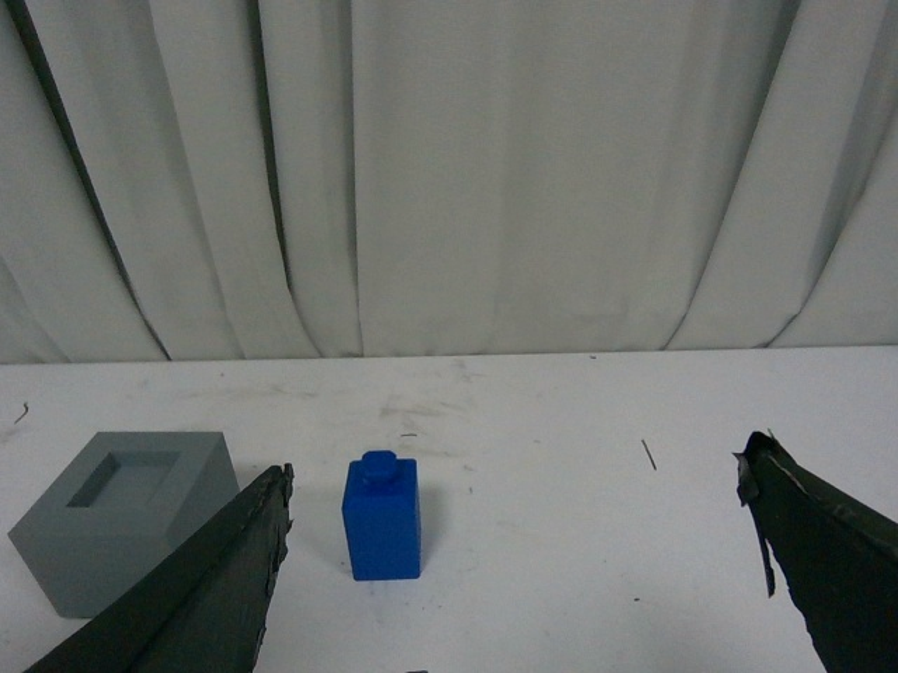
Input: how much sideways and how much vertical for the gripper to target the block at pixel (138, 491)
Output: 208 millimeters left and 190 millimeters down
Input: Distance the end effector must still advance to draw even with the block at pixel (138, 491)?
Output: 183 millimeters
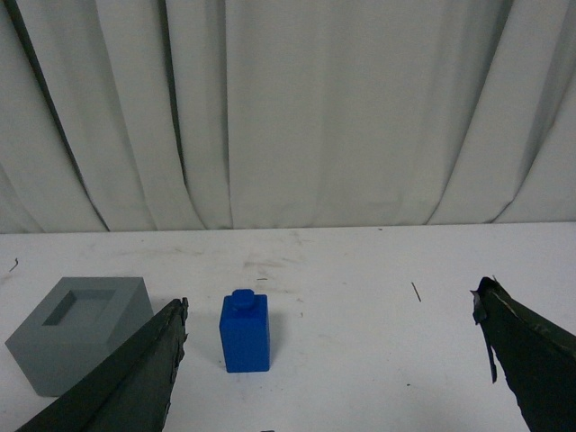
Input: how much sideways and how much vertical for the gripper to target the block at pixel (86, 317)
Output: 209 millimeters left and 191 millimeters down
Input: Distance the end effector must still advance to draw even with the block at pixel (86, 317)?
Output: 181 millimeters
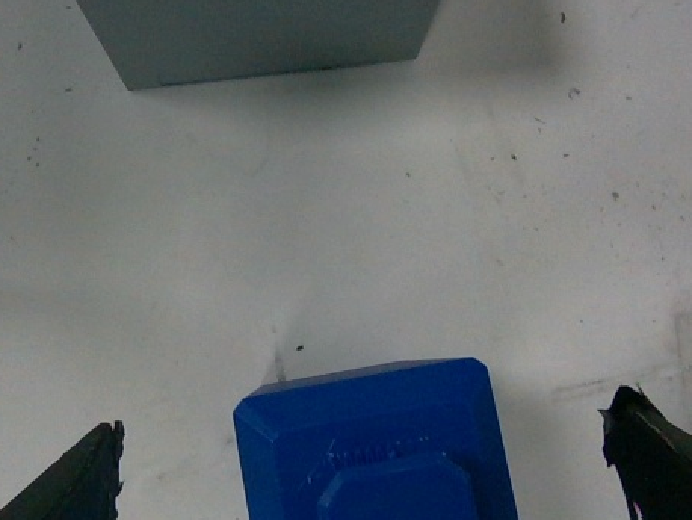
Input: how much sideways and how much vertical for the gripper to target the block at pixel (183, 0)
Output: 35 millimeters left and 58 millimeters up
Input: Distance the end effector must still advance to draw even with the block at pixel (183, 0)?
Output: 83 millimeters
